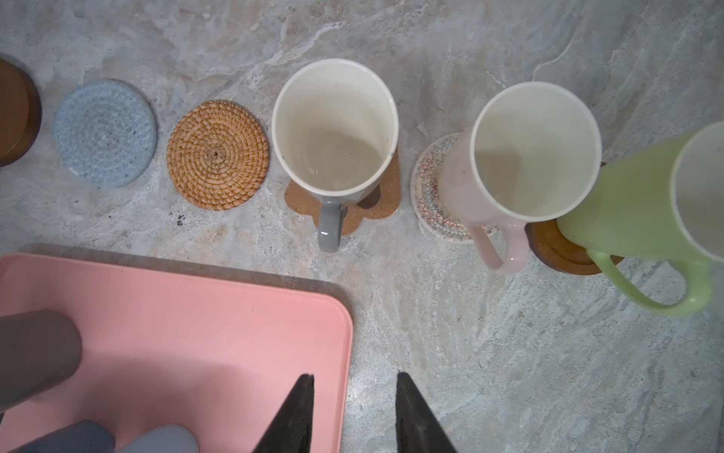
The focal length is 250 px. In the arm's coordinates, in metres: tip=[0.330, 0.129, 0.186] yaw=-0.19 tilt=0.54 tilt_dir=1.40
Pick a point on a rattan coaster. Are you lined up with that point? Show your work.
Rattan coaster: pixel (217, 154)
Spot straight below the gripper: (354, 305)
Gap right in the picture ~ -0.149 m
Gap up in the picture ~ 0.150 m
Picture right, in the arm's axes = (cos(yaw), sin(yaw)) = (cos(-0.19), sin(-0.19)) = (0.982, -0.189)
Picture up, in the arm's axes = (-sin(yaw), cos(yaw)) = (0.189, 0.982)
Move = gap right * picture right + gap up * picture up = -0.149 * (0.982, -0.189) + 0.150 * (0.189, 0.982) = (-0.118, 0.175) m
Target = tip + move = (0.330, 0.129) + (-0.118, 0.175) = (0.212, 0.304) m
Length of the move = sqrt((-0.118)**2 + 0.175**2) = 0.211 m
Lined up (within 0.02 m)? 0.211 >= 0.02, so no
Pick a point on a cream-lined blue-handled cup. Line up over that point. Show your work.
Cream-lined blue-handled cup: pixel (333, 90)
Spot straight below the gripper: (354, 305)
Gap right in the picture ~ -0.016 m
Gap up in the picture ~ 0.155 m
Picture right, in the arm's axes = (cos(yaw), sin(yaw)) = (cos(-0.19), sin(-0.19)) = (0.982, -0.189)
Picture up, in the arm's axes = (-sin(yaw), cos(yaw)) = (0.189, 0.982)
Move = gap right * picture right + gap up * picture up = -0.016 * (0.982, -0.189) + 0.155 * (0.189, 0.982) = (0.014, 0.155) m
Target = tip + move = (0.330, 0.129) + (0.014, 0.155) = (0.344, 0.284) m
Length of the move = sqrt(0.014**2 + 0.155**2) = 0.156 m
Already lined up (within 0.02 m)? 0.156 >= 0.02, so no
